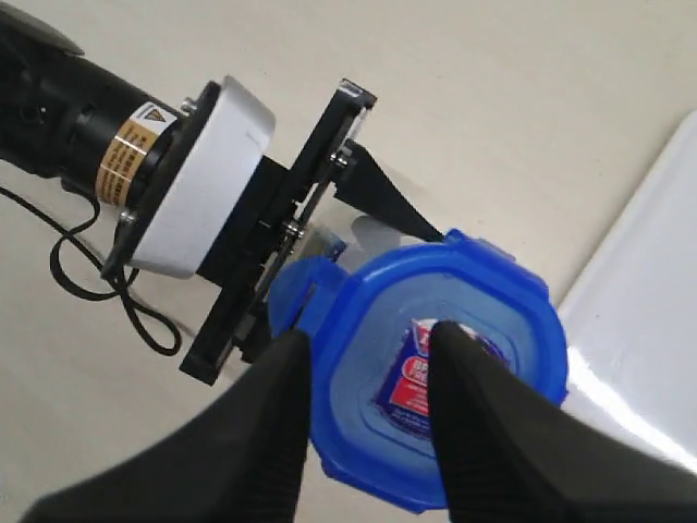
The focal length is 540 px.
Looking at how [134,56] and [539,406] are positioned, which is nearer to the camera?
[539,406]

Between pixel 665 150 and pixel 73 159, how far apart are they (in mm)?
330

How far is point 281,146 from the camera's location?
1.247ft

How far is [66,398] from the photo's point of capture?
0.370 m

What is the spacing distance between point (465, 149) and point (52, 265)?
0.987 ft

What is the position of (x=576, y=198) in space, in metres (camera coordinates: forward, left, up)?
(0.342, -0.145, 0.026)

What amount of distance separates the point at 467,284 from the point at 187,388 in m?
0.266

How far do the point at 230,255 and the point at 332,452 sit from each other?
110 millimetres

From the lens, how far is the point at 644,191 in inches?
12.97

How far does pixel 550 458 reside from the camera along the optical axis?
0.064 metres

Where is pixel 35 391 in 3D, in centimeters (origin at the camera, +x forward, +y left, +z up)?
(37.4, 21.6, -10.5)

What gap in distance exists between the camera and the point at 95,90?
0.245 m

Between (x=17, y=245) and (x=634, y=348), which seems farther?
(x=17, y=245)

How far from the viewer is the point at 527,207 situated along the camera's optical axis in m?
0.346

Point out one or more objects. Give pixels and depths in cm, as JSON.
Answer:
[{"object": "lid", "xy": [523, 328], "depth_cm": 15.3}]

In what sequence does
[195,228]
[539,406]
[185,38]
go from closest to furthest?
[539,406]
[195,228]
[185,38]

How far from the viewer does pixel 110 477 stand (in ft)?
0.200

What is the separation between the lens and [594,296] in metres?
0.329
